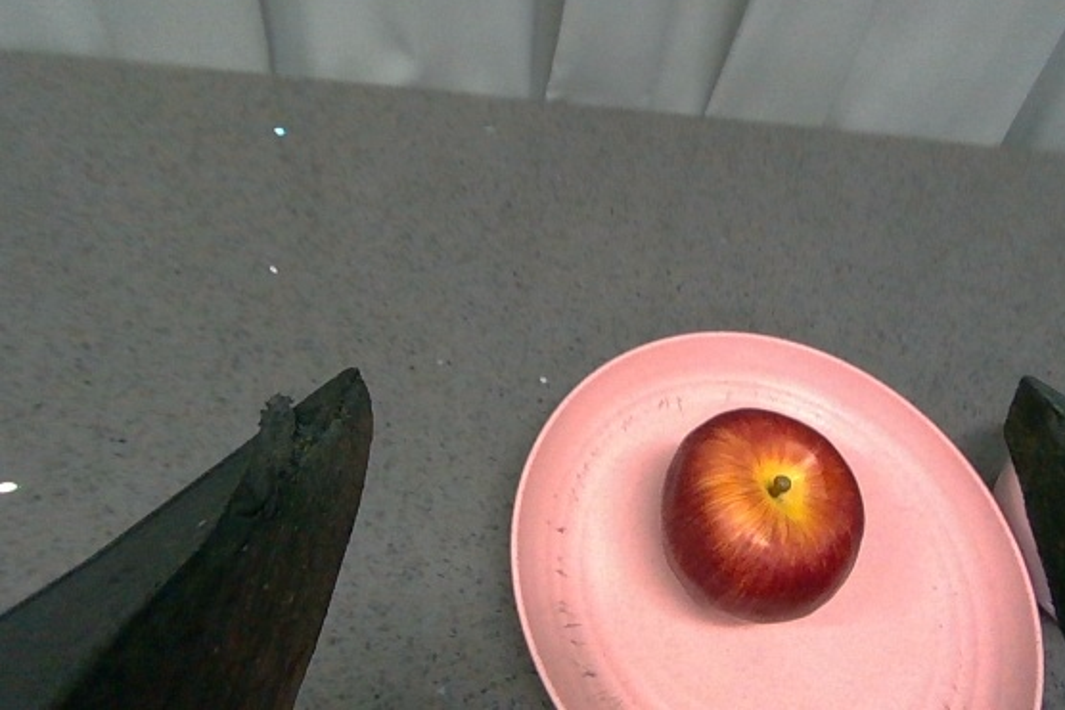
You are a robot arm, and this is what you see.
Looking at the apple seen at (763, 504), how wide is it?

7.7 centimetres

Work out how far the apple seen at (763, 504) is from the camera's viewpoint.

28.1 centimetres

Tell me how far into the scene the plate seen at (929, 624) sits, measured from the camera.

33.3 centimetres

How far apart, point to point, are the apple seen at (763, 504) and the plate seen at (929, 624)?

12.1 centimetres

